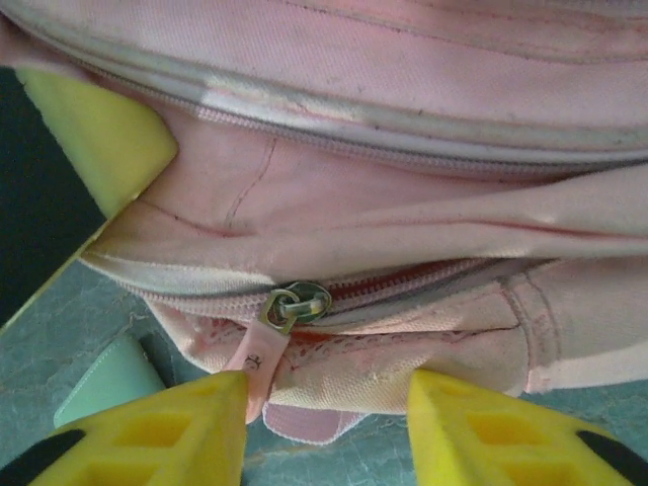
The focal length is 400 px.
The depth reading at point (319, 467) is 180 mm.
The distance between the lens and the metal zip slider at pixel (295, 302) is 95 mm.
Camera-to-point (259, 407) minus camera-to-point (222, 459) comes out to 24 mm.
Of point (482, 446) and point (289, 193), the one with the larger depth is point (289, 193).
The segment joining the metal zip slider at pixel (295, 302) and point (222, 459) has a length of 36 mm.
